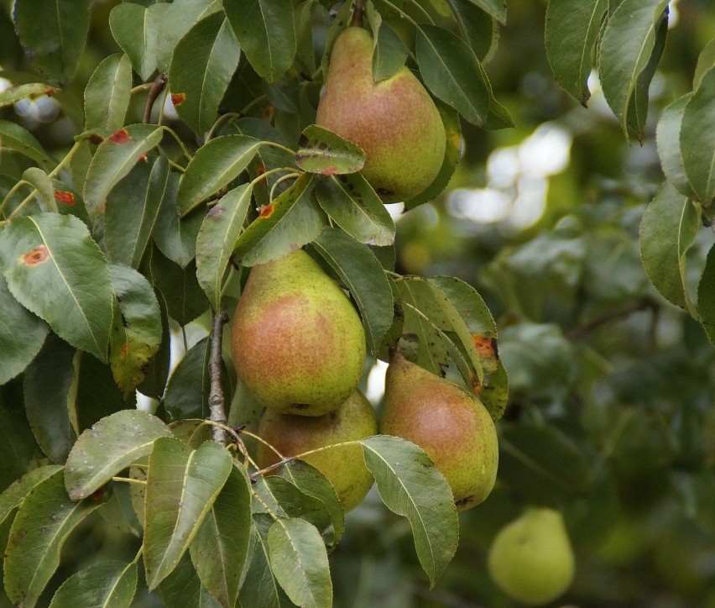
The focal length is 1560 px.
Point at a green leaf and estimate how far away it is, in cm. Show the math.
Position in the image: (415, 497)
Opposite edges: (382, 435), (449, 561)
Size in pixels = sqrt((449 - 382)^2 + (561 - 435)^2) = 143 px
Actual size ≈ 7.0 cm
Distance = focal length * actual size / size in pixels = 1560 * 7.0 / 143 = 76.4 cm
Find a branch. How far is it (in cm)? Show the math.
Position in the image: (216, 380)
Opposite edges: (217, 314), (219, 443)
Size in pixels = sqrt((219 - 217)^2 + (443 - 314)^2) = 129 px
Actual size ≈ 6.7 cm
Distance = focal length * actual size / size in pixels = 1560 * 6.7 / 129 = 81.0 cm
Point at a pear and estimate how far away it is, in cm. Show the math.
Position in the image: (383, 119)
Opposite edges: (336, 40), (425, 188)
Size in pixels = sqrt((425 - 336)^2 + (188 - 40)^2) = 173 px
Actual size ≈ 9.4 cm
Distance = focal length * actual size / size in pixels = 1560 * 9.4 / 173 = 84.8 cm
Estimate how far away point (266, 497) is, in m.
0.757
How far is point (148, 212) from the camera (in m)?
0.849
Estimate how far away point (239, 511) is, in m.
0.715
